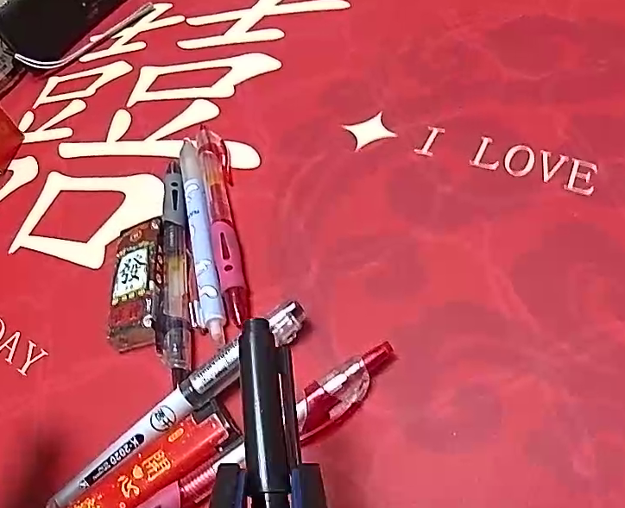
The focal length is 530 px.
Give me the depth of pixel <170, 125>. Reply in plain English.
The depth of pixel <170, 125> is 0.324 m.

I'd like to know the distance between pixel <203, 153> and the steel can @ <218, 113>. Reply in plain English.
I can't tell, because I don't see any steel can.

Estimate the camera's range to pixel <443, 152>. Reply in plain English.
Pixel <443, 152> sits 0.238 m from the camera.

Identify the one closer to the camera: pixel <415, 233> or the black pen @ <266, 409>. Reply in plain English.
Of pixel <415, 233> and the black pen @ <266, 409>, nearest the camera position is the black pen @ <266, 409>.

